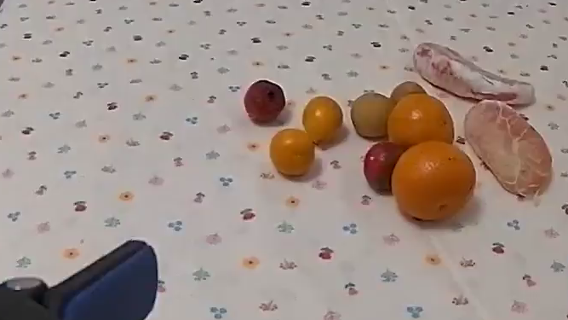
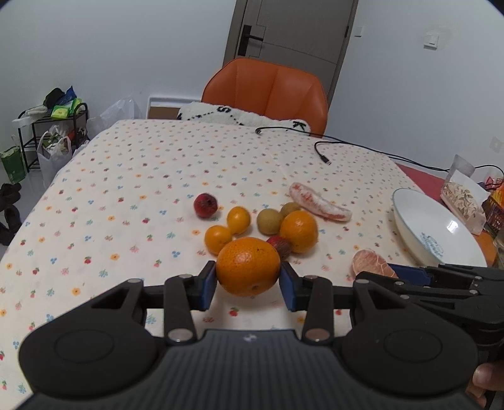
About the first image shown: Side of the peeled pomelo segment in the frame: right.
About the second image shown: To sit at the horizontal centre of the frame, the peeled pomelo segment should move left.
